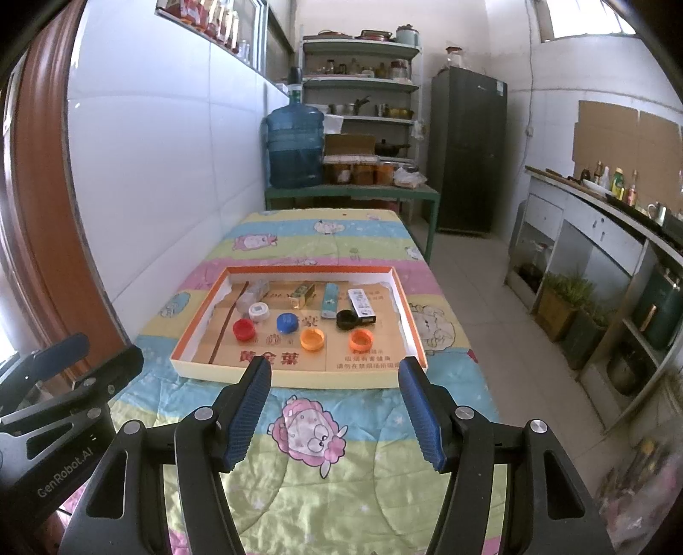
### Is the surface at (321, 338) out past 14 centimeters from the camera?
yes

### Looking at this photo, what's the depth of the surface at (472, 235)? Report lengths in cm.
approximately 210.7 centimeters

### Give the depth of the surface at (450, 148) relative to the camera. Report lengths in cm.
approximately 172.1 centimeters

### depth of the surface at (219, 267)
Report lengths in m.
approximately 0.516 meters

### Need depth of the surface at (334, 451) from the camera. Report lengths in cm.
approximately 21.8 centimeters

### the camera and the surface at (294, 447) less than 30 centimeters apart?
yes

